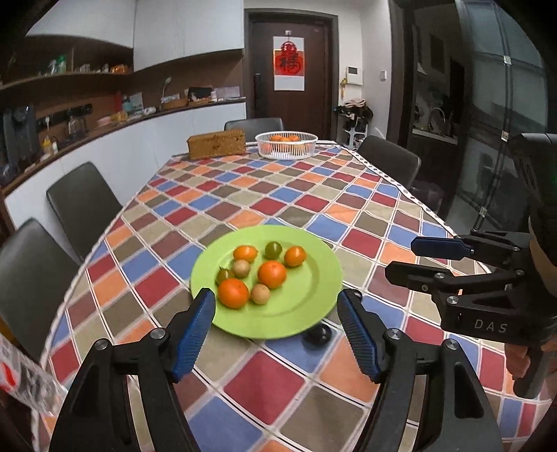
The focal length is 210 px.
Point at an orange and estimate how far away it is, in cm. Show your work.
Location: (271, 273)
Edge pixels: (260, 266), (284, 281)
Apparent size = sqrt((284 - 260)**2 + (281 - 266)**2) = 28 px
True size ~ 3.7 cm
Depth = focal length * true size / apparent size = 210 * 3.7 / 28 = 27.8 cm
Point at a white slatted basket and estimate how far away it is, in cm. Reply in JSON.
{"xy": [300, 150], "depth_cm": 79.0}
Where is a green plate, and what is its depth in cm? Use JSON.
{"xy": [306, 297], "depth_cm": 27.5}
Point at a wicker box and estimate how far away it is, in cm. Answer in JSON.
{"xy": [229, 142], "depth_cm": 81.8}
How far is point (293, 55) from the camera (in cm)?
164.7
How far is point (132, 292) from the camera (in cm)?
28.2
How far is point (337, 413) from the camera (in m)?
0.155
